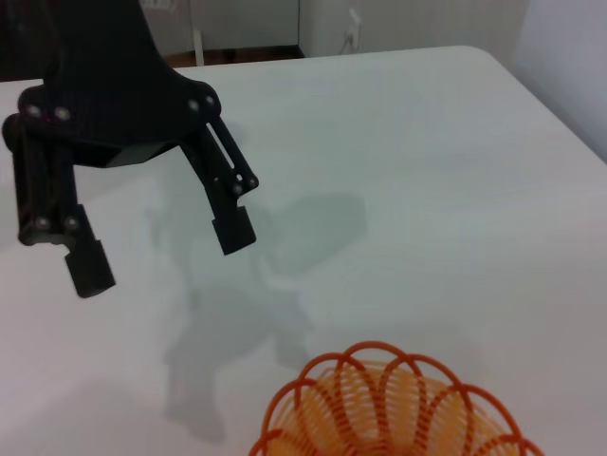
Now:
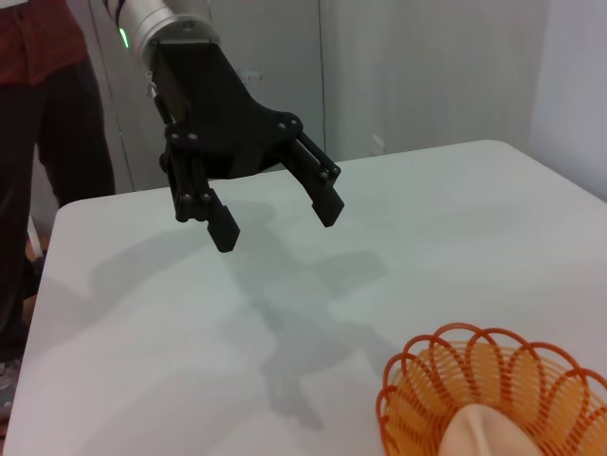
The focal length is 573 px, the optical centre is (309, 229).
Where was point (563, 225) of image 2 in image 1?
[537, 180]
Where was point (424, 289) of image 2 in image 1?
[356, 254]
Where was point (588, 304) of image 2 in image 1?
[546, 294]
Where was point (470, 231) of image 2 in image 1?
[427, 176]
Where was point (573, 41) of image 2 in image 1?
out of view
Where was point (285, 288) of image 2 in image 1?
[187, 235]
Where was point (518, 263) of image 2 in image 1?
[474, 228]
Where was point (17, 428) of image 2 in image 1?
out of view
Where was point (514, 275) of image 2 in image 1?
[466, 245]
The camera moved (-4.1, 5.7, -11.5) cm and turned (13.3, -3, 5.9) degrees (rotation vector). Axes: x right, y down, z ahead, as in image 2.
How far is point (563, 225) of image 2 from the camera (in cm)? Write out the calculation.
Match in image 1: (537, 180)
Lens distortion: small
Corrected for the turn = (537, 180) rotated by (-13.3, 3, -5.9) degrees = (574, 288)
Shift in y = 288 - 225 = 63 px
Pixels from centre = 288 - 229 = 59 px
Depth = (focal length * move down - pixels from centre * move ahead) / shift = (573 * 5.7 - 59 * (-11.5)) / 63 = (3266.1 - (-678.5)) / 63 = 3944.6 / 63 = 62.6 cm
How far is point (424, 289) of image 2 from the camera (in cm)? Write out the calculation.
Match in image 1: (356, 254)
Lens distortion: small
Corrected for the turn = (356, 254) rotated by (-13.3, 3, -5.9) degrees = (398, 385)
Shift in y = 385 - 289 = 96 px
Pixels from centre = 385 - 229 = 156 px
Depth = (focal length * move down - pixels from centre * move ahead) / shift = (573 * 5.7 - 156 * (-11.5)) / 96 = (3266.1 - (-1794)) / 96 = 5060.1 / 96 = 52.7 cm
